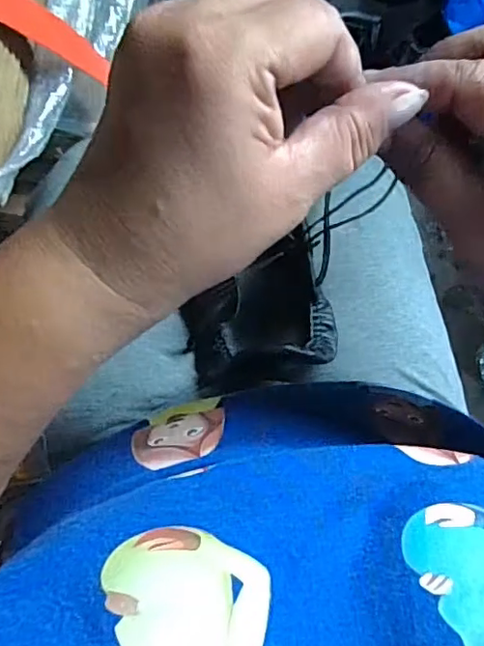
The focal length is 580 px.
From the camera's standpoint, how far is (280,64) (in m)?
0.164

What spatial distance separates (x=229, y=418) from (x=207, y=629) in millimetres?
124

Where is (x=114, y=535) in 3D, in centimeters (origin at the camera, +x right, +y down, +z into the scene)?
(-4.2, 7.1, 19.8)

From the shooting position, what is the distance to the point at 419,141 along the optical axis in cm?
20.5

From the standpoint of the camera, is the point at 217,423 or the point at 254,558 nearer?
the point at 254,558

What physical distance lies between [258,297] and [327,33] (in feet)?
0.811

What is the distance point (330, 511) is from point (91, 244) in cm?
12.1

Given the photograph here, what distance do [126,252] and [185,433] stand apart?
12.8 cm

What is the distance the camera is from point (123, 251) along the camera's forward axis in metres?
0.180

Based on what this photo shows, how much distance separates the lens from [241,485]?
0.217 meters

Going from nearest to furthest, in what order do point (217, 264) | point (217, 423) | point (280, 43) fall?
point (280, 43) → point (217, 264) → point (217, 423)

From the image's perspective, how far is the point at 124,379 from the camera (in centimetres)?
39.3

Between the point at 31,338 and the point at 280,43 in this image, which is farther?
the point at 31,338

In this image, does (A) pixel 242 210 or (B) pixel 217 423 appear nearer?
(A) pixel 242 210

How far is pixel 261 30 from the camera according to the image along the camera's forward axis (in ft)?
0.525

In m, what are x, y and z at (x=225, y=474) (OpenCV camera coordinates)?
(-0.006, 0.058, 0.225)

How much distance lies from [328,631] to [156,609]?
51 millimetres

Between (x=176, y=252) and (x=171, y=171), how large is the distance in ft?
0.079

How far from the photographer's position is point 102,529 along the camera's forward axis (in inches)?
7.92

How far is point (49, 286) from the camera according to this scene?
0.185 meters

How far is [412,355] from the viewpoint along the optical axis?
15.82 inches

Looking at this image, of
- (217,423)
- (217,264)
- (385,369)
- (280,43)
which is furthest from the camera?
(385,369)

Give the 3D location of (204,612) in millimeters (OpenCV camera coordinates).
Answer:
(-10, 85, 172)
